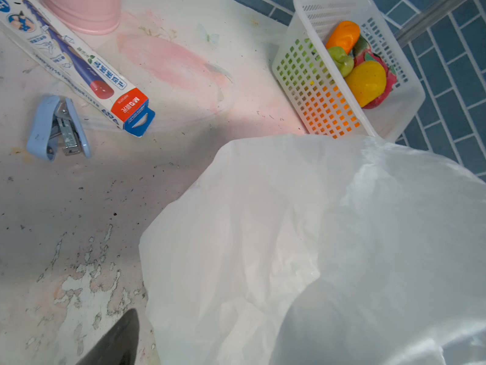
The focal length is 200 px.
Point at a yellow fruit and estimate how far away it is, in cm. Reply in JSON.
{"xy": [366, 78], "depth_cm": 38.1}
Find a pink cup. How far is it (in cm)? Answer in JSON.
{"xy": [90, 16], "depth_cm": 24.3}
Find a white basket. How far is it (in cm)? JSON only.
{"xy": [330, 111], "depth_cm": 34.4}
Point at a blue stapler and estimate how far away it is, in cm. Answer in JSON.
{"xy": [56, 122], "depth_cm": 20.6}
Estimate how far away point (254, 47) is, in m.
0.409
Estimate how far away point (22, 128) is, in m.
0.206
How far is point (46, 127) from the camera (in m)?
0.194
